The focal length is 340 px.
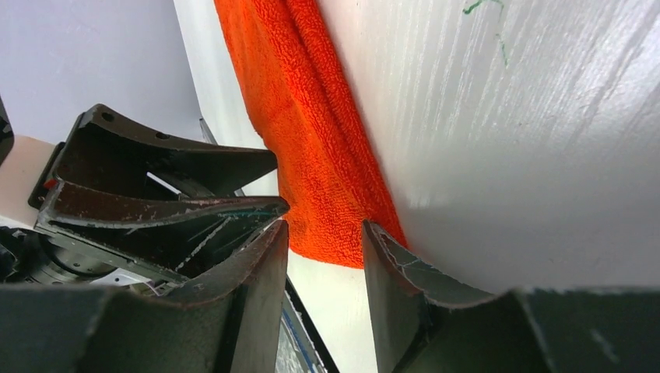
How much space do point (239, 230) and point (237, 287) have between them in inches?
5.15

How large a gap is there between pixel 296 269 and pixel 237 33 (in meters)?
0.213

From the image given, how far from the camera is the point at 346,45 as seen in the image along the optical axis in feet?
0.437

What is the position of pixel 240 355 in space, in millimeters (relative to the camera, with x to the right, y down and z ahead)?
(-18, 34, 67)

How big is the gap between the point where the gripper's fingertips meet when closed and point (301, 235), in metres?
0.064

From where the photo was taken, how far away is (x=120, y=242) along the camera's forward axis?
0.176 metres

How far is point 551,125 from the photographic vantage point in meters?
0.072

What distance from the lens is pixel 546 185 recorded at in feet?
0.252

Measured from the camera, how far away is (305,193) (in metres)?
0.188

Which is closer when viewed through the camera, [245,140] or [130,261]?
[130,261]

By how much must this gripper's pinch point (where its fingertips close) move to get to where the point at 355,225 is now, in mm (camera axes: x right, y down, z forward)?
(14, 1, 7)

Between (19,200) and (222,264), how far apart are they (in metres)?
0.152

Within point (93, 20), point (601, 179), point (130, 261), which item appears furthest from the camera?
point (93, 20)

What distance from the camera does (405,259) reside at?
0.317 ft

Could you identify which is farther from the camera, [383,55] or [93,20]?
[93,20]

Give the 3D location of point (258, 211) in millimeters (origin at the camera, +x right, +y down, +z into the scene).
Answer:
(-41, 14, 198)

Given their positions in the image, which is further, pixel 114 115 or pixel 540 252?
pixel 114 115

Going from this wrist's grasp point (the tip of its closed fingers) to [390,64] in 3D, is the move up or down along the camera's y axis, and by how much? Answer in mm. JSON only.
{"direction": "up", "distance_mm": 58}

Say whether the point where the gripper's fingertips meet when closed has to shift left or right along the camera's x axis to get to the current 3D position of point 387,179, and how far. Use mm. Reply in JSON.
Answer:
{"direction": "right", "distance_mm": 26}

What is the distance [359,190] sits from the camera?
0.474 feet

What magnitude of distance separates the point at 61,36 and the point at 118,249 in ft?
1.900

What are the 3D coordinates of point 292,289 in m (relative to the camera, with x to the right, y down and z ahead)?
(-0.043, 0.121, 0.398)

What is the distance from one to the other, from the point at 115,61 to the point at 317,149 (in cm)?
62.9

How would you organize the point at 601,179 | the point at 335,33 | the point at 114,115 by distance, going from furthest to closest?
the point at 114,115, the point at 335,33, the point at 601,179

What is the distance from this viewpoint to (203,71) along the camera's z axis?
0.480 meters

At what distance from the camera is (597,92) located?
0.062 metres

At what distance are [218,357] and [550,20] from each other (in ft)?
0.297
